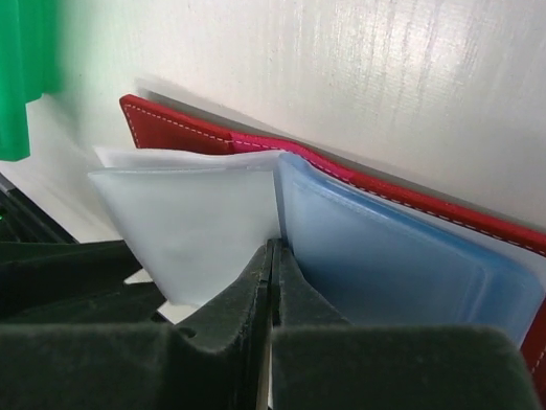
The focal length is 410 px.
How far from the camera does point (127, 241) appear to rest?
0.169 metres

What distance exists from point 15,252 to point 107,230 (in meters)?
0.092

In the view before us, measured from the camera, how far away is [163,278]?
0.185 meters

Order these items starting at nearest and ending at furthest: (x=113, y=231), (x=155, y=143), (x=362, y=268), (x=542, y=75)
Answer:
(x=542, y=75)
(x=362, y=268)
(x=155, y=143)
(x=113, y=231)

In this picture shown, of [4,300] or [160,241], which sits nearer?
[160,241]

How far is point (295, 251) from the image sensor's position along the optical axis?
0.136 meters

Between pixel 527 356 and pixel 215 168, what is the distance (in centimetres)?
10.0

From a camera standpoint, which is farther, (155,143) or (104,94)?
(104,94)

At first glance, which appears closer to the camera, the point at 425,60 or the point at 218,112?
the point at 425,60

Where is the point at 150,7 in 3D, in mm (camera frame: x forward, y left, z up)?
(135, 40, 65)

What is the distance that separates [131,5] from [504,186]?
130 millimetres

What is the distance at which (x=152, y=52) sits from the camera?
146 millimetres

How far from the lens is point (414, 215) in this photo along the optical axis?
9.9 cm

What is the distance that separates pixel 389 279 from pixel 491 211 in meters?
0.033

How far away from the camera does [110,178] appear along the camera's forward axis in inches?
5.61

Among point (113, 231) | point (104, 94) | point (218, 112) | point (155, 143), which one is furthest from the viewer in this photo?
point (113, 231)

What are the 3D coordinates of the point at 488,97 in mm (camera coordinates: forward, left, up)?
(80, -43, 21)

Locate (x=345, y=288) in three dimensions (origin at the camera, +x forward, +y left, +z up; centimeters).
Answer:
(12.7, -2.3, -2.6)

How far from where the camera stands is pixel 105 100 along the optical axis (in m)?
0.189

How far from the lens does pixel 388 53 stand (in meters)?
0.089

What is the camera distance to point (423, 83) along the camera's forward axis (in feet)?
0.286

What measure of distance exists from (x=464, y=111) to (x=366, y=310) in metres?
0.068

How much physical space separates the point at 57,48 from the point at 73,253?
9.7cm
